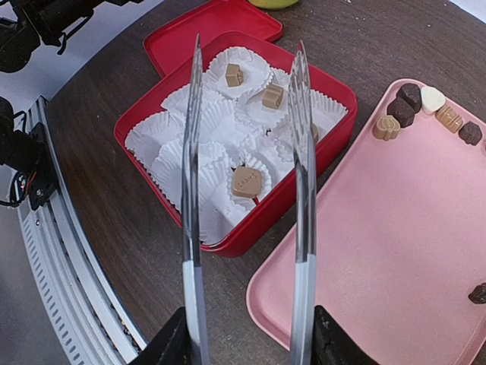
**Question:** Give me the side offset to the chocolate near (399, 108), measured from the fingertips. No need to be exact. Tell me briefly.
**Answer:** I'd say 154 mm to the right.

**Question:** Give me the side offset to the red lid near (169, 46), measured from the fingertips. No need to be exact. Tell me briefly.
**Answer:** I'd say 130 mm to the left.

**Question:** Give me the side offset to the red box near (266, 214), measured from the fingertips. No need to be exact. Tell me briefly.
**Answer:** I'd say 13 mm to the right.

**Question:** Give me the side offset to the pink tray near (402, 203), measured from the fingertips. No need to be exact. Tell me briefly.
**Answer:** I'd say 143 mm to the right.

**Question:** How much does the wrist need to advance for the fingertips to be even with the pink tray? No need to be exact. Tell me briefly.
**Answer:** It's 121 mm.

